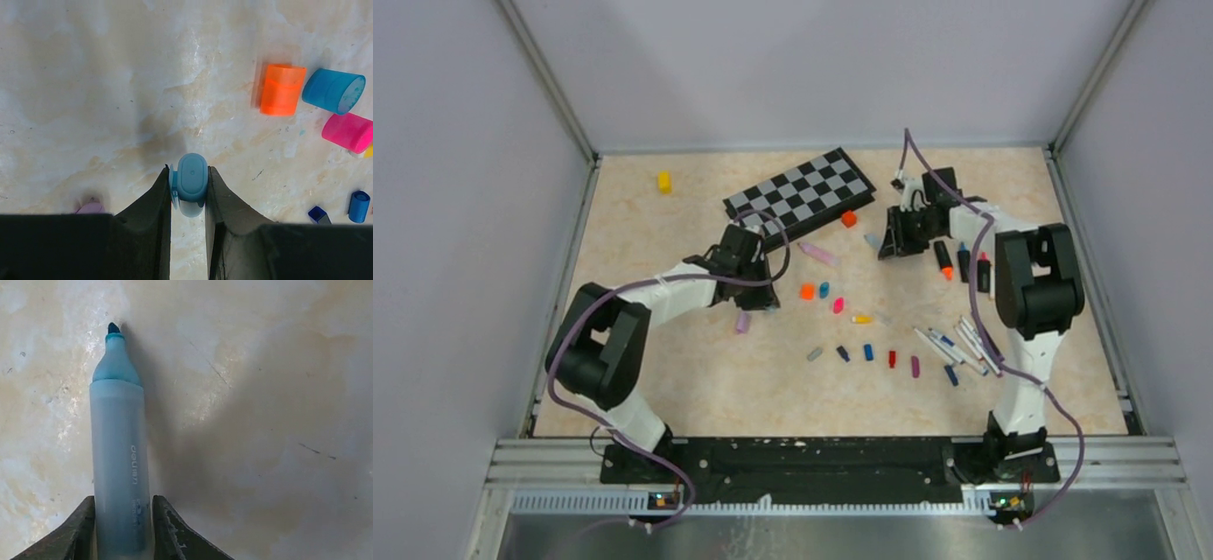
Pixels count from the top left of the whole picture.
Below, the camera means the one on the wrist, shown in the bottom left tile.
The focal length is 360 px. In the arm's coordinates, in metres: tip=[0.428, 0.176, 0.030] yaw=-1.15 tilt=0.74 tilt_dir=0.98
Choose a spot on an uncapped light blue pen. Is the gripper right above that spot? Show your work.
Uncapped light blue pen: pixel (120, 416)
Where the gripper would land: (137, 493)
Error right in the picture: about 0.005 m, ignoring height (the point only appears left of the landing spot because of the viewpoint)
Error up in the picture: about 0.037 m
Picture right, in the arm's axes = (cos(yaw), sin(yaw)) = (cos(-1.15), sin(-1.15)) = (0.408, -0.913)
Picture up, in the arm's axes = (-sin(yaw), cos(yaw)) = (0.913, 0.408)
Move = error right * picture right + error up * picture up = 0.005 * (0.408, -0.913) + 0.037 * (0.913, 0.408) = (0.036, 0.011) m
Goal = tip + move = (0.428, 0.176) + (0.036, 0.011) = (0.464, 0.187) m
Distance to move = sqrt(0.036^2 + 0.011^2) = 0.038 m
Lined up (within 0.02 m)? 0.038 >= 0.02, so no
